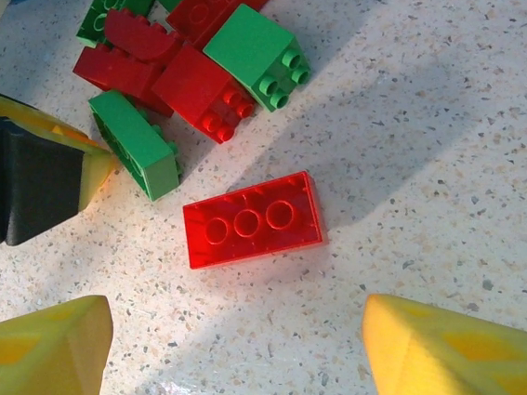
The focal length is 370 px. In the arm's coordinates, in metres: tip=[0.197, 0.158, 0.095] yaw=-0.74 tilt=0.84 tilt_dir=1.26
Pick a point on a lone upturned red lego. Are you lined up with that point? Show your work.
Lone upturned red lego: at (252, 220)
Where the gripper would land, going straight down: (314, 301)
Offset right in the picture ≈ -0.021 m
Offset up in the picture ≈ 0.036 m
Picture right, in the arm's axes = (cos(yaw), sin(yaw)) = (cos(-0.74), sin(-0.74)) = (0.738, -0.674)
Picture up, in the arm's axes = (-sin(yaw), cos(yaw)) = (0.674, 0.738)
Move = offset right × picture right + offset up × picture up = -0.021 × (0.738, -0.674) + 0.036 × (0.674, 0.738) = (0.009, 0.041) m
New position = tip + move = (0.197, 0.158) + (0.009, 0.041) = (0.206, 0.199) m
Length of the move = √(0.009² + 0.041²) = 0.042 m
Lined up (within 0.02 m)? 0.042 ≥ 0.02, so no
